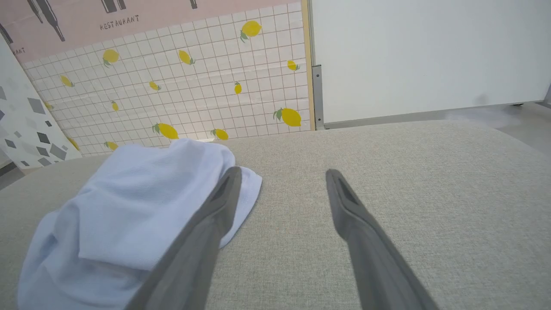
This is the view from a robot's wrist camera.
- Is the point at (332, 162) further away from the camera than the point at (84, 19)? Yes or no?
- no
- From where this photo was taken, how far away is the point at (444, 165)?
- 11.2 inches
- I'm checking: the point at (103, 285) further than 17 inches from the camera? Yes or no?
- no
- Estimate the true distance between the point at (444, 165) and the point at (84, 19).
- 48.2 inches
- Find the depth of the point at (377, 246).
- 2.7 inches
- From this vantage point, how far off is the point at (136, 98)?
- 37.2 inches
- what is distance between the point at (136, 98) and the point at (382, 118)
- 47.5 inches
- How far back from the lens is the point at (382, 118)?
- 43.8 inches
